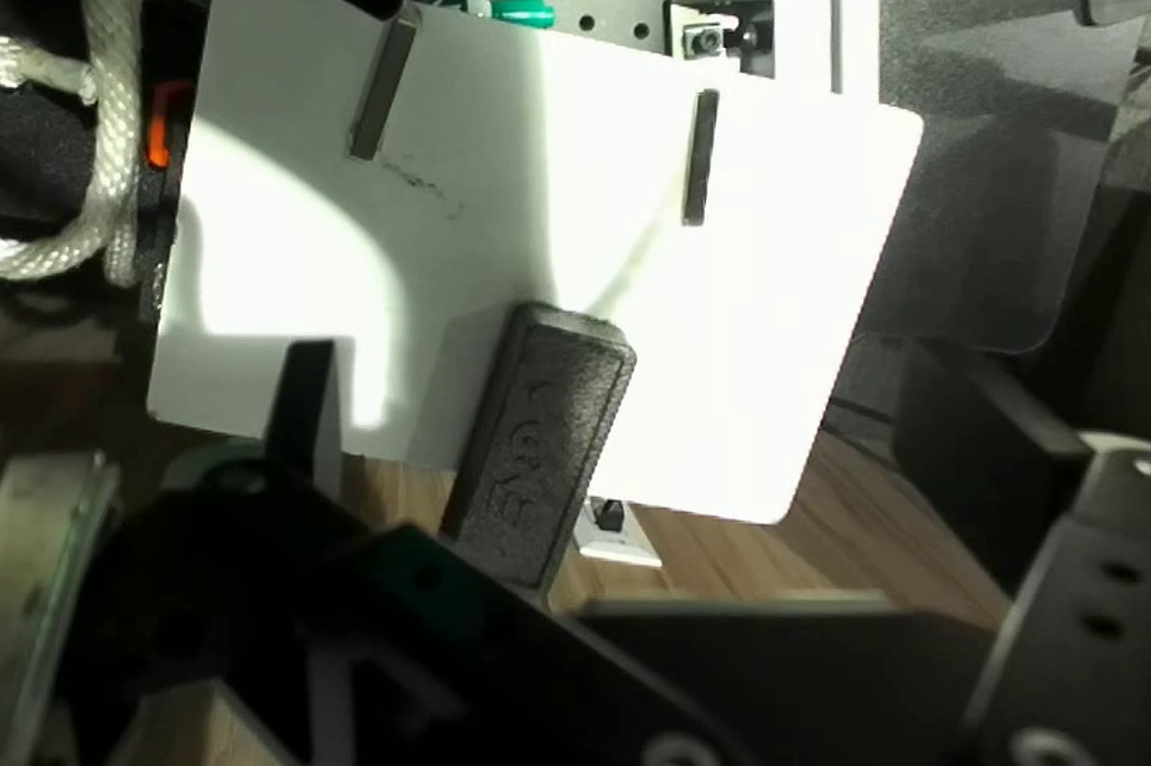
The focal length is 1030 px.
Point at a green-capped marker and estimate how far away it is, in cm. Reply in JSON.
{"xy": [524, 11], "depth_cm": 44.7}
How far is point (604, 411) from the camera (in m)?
0.439
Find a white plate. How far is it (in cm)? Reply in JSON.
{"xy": [748, 351], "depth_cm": 46.5}
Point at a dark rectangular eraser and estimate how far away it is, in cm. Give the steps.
Position in the image: (539, 438)
Opposite edges: (472, 427), (596, 468)
Size in pixels = sqrt((596 - 472)^2 + (468 - 427)^2) = 131 px
Actual size ≈ 5.6 cm
Distance from the camera = focal length * actual size / size in pixels = 1030 * 5.6 / 131 = 44.0 cm
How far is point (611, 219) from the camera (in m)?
0.442
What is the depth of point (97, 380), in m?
1.172
